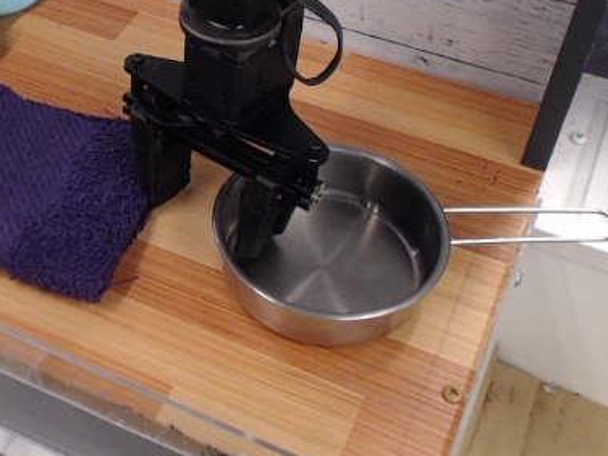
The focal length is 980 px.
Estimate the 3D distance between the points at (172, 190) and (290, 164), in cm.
8.1
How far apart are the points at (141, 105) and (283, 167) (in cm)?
7.3
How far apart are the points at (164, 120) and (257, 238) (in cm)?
6.5
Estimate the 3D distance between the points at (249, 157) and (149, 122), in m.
0.048
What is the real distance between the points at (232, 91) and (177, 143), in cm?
7.1
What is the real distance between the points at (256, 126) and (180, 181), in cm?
7.7
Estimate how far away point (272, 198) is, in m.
0.398
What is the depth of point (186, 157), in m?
0.459
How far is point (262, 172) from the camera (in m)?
0.399
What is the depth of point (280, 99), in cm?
41.3
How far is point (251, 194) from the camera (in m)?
0.404
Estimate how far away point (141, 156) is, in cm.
43.9
